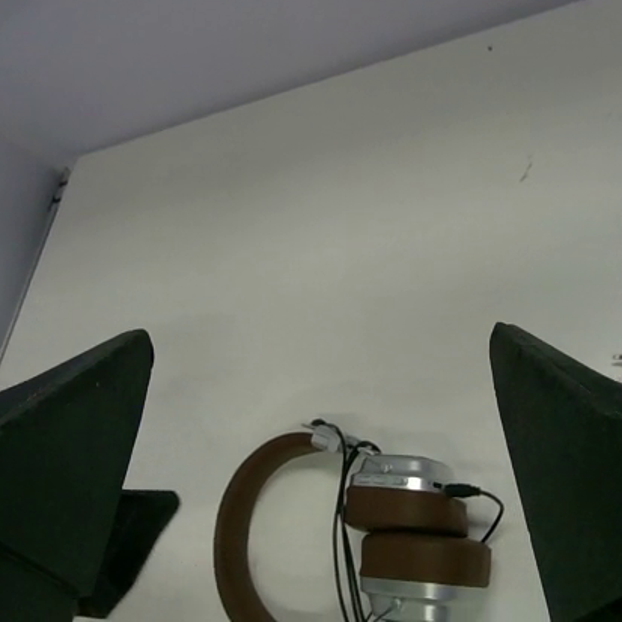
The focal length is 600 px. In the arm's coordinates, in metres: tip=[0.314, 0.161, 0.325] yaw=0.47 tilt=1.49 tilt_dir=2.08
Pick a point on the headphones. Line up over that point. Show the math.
Headphones: pixel (422, 568)
Where the gripper would land: (566, 536)
Offset right in the picture ≈ -0.068 m
Offset up in the picture ≈ -0.021 m
Picture right, in the arm's axes = (cos(yaw), sin(yaw)) = (cos(0.47), sin(0.47)) = (0.892, 0.453)
Picture up, in the arm's axes = (-sin(yaw), cos(yaw)) = (-0.453, 0.892)
Move = offset right × picture right + offset up × picture up = -0.068 × (0.892, 0.453) + (-0.021) × (-0.453, 0.892) = (-0.051, -0.050) m
Target = tip + move = (0.314, 0.161) + (-0.051, -0.050) = (0.263, 0.111) m
Distance to move = √((-0.051)² + (-0.050)²) = 0.071 m
Lined up already (within 0.02 m)? 0.071 ≥ 0.02, so no
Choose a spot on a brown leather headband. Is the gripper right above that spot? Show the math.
Brown leather headband: pixel (232, 535)
Where the gripper would land: (566, 536)
Offset right in the picture ≈ -0.240 m
Offset up in the picture ≈ 0.020 m
Picture right, in the arm's axes = (cos(yaw), sin(yaw)) = (cos(0.47), sin(0.47)) = (0.892, 0.453)
Picture up, in the arm's axes = (-sin(yaw), cos(yaw)) = (-0.453, 0.892)
Move = offset right × picture right + offset up × picture up = -0.240 × (0.892, 0.453) + 0.020 × (-0.453, 0.892) = (-0.223, -0.091) m
Target = tip + move = (0.314, 0.161) + (-0.223, -0.091) = (0.091, 0.070) m
Distance to move = √((-0.223)² + (-0.091)²) = 0.241 m
Lined up (within 0.02 m)? 0.241 ≥ 0.02, so no
